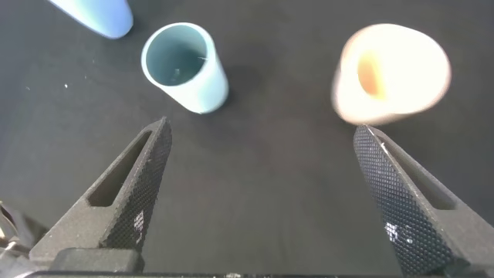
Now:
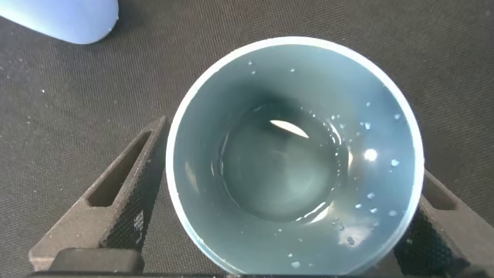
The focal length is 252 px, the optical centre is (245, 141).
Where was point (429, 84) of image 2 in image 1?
[284, 54]
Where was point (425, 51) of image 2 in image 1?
[283, 38]
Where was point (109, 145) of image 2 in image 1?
[126, 88]
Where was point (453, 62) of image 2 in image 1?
[297, 43]
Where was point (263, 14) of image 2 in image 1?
[205, 22]
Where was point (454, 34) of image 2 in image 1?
[298, 29]
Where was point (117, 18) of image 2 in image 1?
[132, 24]
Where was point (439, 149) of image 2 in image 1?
[287, 85]
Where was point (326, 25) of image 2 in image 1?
[236, 26]
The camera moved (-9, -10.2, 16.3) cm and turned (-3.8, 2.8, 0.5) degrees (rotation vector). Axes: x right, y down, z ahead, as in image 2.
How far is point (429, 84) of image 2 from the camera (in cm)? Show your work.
Same point in image 1: (284, 54)
Lens distortion: small
Without the rotation = (284, 54) rotated by (3.8, -2.8, -0.5) degrees = (271, 35)
Disparity in x = 271 - 429 = -158 px
Pixels from centre = 271 - 245 = 26 px
Depth = (focal length · move right - pixels from centre · move ahead) / disparity = (252 · (-9) - 26 · 16.3) / (-158) = (-2268 - 423.8) / (-158) = -2691.8 / (-158) = 17.0 cm
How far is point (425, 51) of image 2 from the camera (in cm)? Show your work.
Same point in image 1: (283, 38)
Lens distortion: small
Without the rotation = (283, 38) rotated by (3.8, -2.8, -0.5) degrees = (270, 18)
Disparity in x = 270 - 425 = -155 px
Pixels from centre = 270 - 245 = 25 px
Depth = (focal length · move right - pixels from centre · move ahead) / disparity = (252 · (-9) - 25 · 16.3) / (-155) = (-2268 - 407.5) / (-155) = -2675.5 / (-155) = 17.3 cm
